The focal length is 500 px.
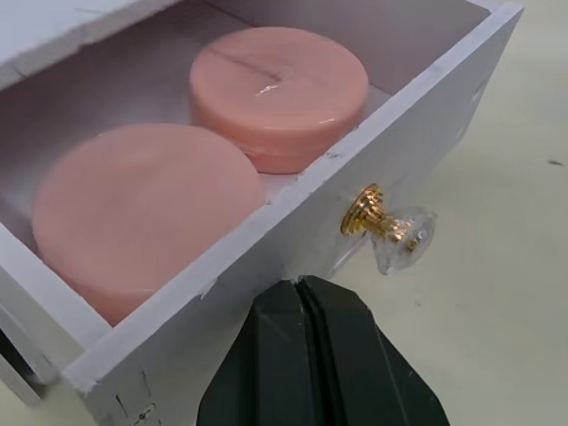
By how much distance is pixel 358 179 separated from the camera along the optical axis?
100mm

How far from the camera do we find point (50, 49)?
0.353 feet

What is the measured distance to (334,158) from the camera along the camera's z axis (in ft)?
0.295

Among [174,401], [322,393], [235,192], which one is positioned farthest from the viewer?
[235,192]

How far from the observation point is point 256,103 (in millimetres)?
126

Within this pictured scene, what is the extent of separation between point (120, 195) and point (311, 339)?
0.053 metres

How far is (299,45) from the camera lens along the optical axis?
14.3cm

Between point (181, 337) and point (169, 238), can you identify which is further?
point (169, 238)

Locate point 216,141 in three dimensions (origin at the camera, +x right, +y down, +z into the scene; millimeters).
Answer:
(-16, -17, 117)

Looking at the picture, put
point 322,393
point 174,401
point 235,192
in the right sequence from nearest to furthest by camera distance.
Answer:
point 322,393 → point 174,401 → point 235,192

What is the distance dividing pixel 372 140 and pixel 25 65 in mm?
75

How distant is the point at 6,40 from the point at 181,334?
0.265 ft

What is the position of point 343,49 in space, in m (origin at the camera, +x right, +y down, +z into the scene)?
(0.016, -0.046, 0.143)

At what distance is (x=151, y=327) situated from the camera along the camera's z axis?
6.6 centimetres

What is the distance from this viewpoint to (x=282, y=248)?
0.280 ft

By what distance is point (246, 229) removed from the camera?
7.7 centimetres

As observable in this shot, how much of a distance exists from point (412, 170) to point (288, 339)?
0.242 ft

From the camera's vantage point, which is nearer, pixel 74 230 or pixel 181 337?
pixel 181 337

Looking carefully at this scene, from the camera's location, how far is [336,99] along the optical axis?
0.128 meters

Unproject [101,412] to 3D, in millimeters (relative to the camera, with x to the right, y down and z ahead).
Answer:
(-26, 28, 67)

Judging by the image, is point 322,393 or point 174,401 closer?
point 322,393
